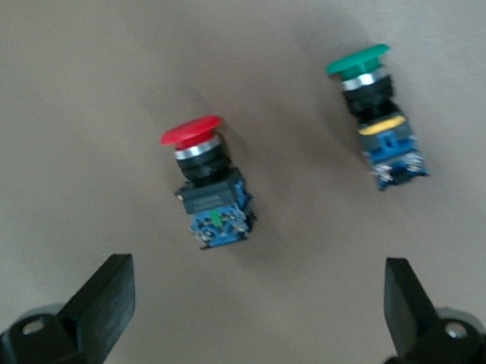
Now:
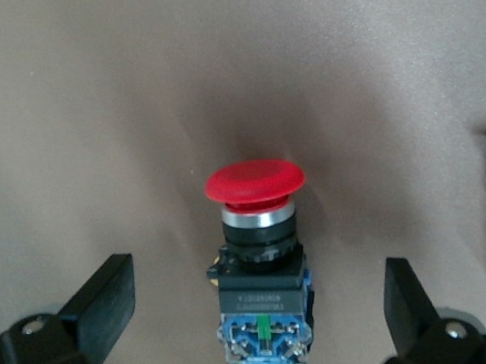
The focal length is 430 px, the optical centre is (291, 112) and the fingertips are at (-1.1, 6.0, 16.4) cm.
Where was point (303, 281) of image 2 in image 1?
[234, 185]
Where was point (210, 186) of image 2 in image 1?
[163, 139]
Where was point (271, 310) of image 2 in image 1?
[216, 206]
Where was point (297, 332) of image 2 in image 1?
[236, 217]
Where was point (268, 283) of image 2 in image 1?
[210, 189]
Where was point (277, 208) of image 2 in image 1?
[204, 142]
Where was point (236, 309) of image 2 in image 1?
[195, 210]
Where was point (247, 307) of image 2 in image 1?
[201, 207]
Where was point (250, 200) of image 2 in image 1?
[184, 140]
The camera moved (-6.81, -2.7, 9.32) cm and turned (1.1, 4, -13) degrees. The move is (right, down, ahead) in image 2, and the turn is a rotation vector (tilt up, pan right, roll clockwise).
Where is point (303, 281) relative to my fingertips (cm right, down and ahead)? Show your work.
Match in image 1: (234, 185)
Lens distortion: small
Corrected for the turn = (234, 185) rotated by (-1.1, -4, 13) degrees = (187, 176)
Disparity in x = 187 - 303 = -116 px
Pixels from centre = 187 - 291 = -104 px
Depth = (focal length * move right - pixels from centre * move ahead) / disparity = (430 * (-6.81) - (-104) * 9.32) / (-116) = (-2928.3 - (-969.28)) / (-116) = -1959.02 / (-116) = 16.9 cm
Right of the camera = (x - centre x) * depth / focal length = (303 - 291) * 16.9 / 430 = 0.5 cm
Down from the camera = (y - centre y) * depth / focal length = (281 - 112) * 16.9 / 430 = 6.6 cm
From the fingertips = (right, down, depth) - fingertips = (0.5, 6.6, 16.9) - (-1.1, 6.0, 16.4) = (1.6, 0.6, 0.5) cm
Between the fingers? yes
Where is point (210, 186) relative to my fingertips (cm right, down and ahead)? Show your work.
Match in image 1: (163, 139)
Lens distortion: small
Corrected for the turn = (163, 139) rotated by (-1.1, -4, 13) degrees = (126, 114)
Disparity in x = 126 - 210 = -84 px
Pixels from centre = 126 - 291 = -165 px
Depth = (focal length * move right - pixels from centre * move ahead) / disparity = (430 * (-6.81) - (-165) * 9.32) / (-84) = (-2928.3 - (-1537.8)) / (-84) = -1390.5 / (-84) = 16.6 cm
Right of the camera = (x - centre x) * depth / focal length = (210 - 291) * 16.6 / 430 = -3.1 cm
Down from the camera = (y - centre y) * depth / focal length = (186 - 112) * 16.6 / 430 = 2.9 cm
From the fingertips = (right, down, depth) - fingertips = (-3.1, 2.9, 16.6) - (-1.1, 6.0, 16.4) = (-2.0, -3.1, 0.2) cm
Between the fingers? no
